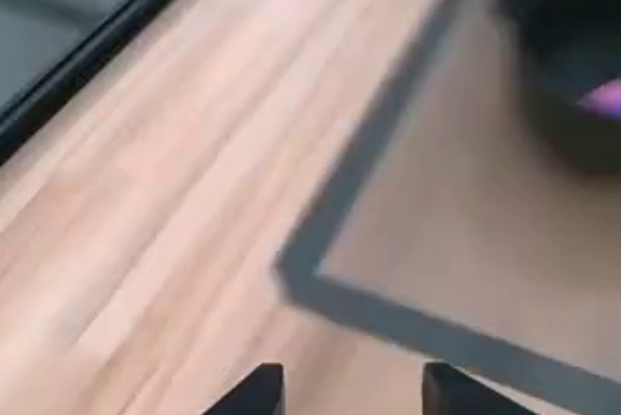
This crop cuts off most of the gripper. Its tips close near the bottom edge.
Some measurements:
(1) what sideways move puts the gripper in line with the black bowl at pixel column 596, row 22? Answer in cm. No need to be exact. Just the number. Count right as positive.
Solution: +19
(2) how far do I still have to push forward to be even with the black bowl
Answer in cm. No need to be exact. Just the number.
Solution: 36
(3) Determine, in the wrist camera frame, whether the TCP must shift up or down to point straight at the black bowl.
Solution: up
